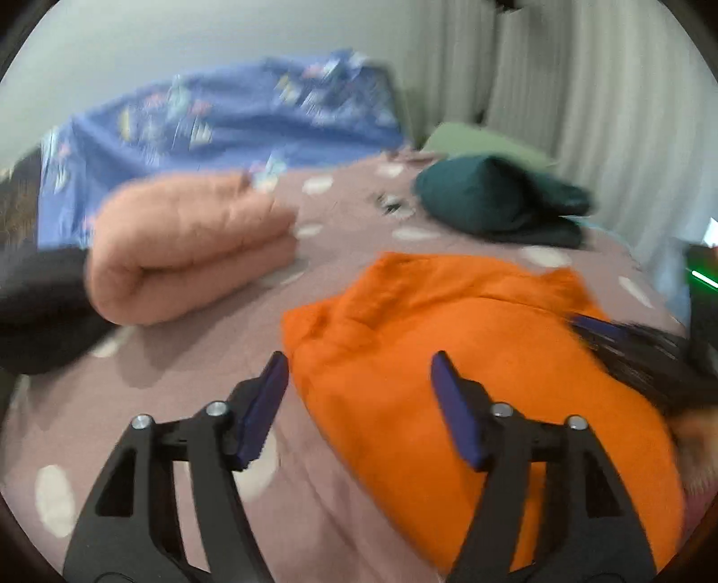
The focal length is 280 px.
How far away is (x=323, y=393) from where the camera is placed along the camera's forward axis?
135 mm

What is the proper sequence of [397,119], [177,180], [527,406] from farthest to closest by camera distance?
[397,119], [177,180], [527,406]

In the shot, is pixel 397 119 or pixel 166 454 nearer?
pixel 166 454

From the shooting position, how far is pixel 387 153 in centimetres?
79.2

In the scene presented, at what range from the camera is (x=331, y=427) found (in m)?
0.124

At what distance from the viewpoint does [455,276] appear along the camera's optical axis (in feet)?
0.594

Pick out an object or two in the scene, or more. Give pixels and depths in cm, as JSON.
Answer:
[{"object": "pink quilted roll", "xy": [188, 250], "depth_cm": 20.7}]

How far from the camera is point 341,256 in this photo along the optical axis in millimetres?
309

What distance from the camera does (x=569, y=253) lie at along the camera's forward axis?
0.329 m

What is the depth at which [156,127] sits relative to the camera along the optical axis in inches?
24.25

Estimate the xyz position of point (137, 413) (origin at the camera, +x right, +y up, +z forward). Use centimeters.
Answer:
(-17.6, -10.1, 14.8)

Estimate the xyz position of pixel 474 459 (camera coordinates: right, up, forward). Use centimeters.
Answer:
(3.2, -4.8, 6.0)

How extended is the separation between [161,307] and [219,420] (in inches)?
7.63

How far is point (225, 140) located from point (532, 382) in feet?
3.232

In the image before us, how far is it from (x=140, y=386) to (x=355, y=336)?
0.190 meters

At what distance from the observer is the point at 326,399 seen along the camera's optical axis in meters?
0.132

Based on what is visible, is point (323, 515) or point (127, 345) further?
point (127, 345)

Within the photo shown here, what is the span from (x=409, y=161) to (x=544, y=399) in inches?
29.31
